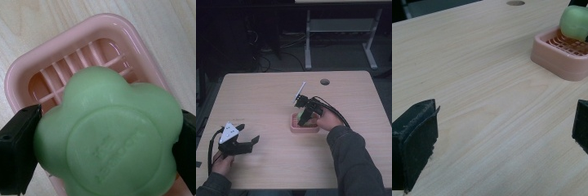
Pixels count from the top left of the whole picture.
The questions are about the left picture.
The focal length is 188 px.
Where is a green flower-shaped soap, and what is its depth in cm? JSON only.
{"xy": [107, 142], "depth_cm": 7.0}
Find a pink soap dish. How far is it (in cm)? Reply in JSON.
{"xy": [73, 41], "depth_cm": 10.8}
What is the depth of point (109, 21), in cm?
10.6
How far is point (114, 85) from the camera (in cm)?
7.2
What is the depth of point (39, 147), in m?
0.077
